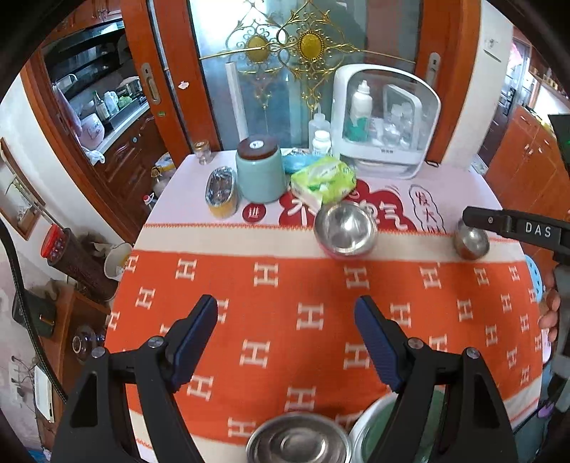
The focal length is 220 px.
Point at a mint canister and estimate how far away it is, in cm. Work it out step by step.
Position in the image: (262, 180)
Endpoints: (237, 174), (282, 164)
Size in the image = √((282 − 237)² + (174 − 164)²) = 46 px
Real size ≈ 10.0 cm
Depth = focal length × real size ÷ size in the image = 220 × 10.0 ÷ 46 = 47.8 cm
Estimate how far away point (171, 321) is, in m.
0.366
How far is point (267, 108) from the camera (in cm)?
57.8
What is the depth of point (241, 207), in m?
0.516
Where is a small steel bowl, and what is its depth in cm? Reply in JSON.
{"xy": [345, 230], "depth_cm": 41.7}
